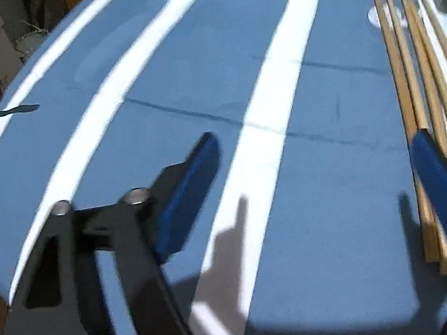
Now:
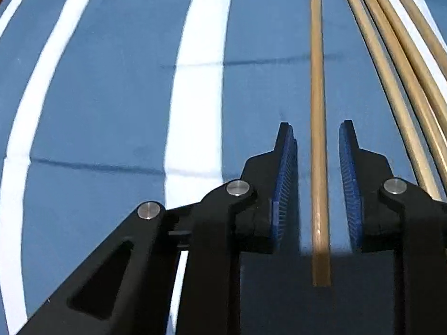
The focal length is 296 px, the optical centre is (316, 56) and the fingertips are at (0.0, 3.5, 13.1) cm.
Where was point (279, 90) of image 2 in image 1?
[340, 86]
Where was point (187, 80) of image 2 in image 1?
[272, 68]
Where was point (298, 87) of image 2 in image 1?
[353, 87]
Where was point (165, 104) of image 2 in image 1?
[252, 80]
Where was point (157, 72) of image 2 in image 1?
[248, 59]
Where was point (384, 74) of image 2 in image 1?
[415, 90]
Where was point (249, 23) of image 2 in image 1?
[324, 40]
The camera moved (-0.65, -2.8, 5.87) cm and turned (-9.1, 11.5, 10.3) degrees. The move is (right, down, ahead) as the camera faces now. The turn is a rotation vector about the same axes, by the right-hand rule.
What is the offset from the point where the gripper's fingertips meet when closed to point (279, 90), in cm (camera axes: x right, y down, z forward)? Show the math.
Same point in image 1: (340, 86)
Lens distortion: small
Corrected for the turn = (340, 86) rotated by (9.1, -11.5, -10.3) degrees = (281, 40)
Shift in y = 40 − 90 = -50 px
Pixels from centre = 40 − 56 = -16 px
Depth = (focal length × move down − pixels from centre × move ahead) / shift = (296 × (-2.8) − (-16) × 5.87) / (-50) = (-828.8 − (-93.92)) / (-50) = -734.88 / (-50) = 14.7 cm
Right of the camera = (x − centre x) × depth / focal length = (279 − 316) × 14.7 / 296 = -1.8 cm
Down from the camera = (y − centre y) × depth / focal length = (90 − 56) × 14.7 / 296 = 1.7 cm
Offset = (right, down, depth) − fingertips = (-1.8, 1.7, 14.7) − (0.0, 3.5, 13.1) = (-1.8, -1.8, 1.6) cm
If I closed now, would that point be between the fingertips? no
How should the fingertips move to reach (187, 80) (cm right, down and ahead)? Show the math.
Same point in image 1: (272, 68)
Lens distortion: noticeable, but triangulation still works here
Corrected for the turn = (272, 68) rotated by (9.1, -11.5, -10.3) degrees = (207, 34)
Shift in y = 34 − 80 = -46 px
Pixels from centre = 34 − 56 = -22 px
Depth = (focal length × move down − pixels from centre × move ahead) / shift = (296 × (-2.8) − (-22) × 5.87) / (-46) = (-828.8 − (-129.14)) / (-46) = -699.66 / (-46) = 15.2 cm
Right of the camera ≈ -7.1 cm
Down from the camera ≈ 1.3 cm
Offset = (right, down, depth) − fingertips = (-7.1, 1.3, 15.2) − (0.0, 3.5, 13.1) = (-7.1, -2.2, 2.1) cm
If I closed now, would that point be between the fingertips? no
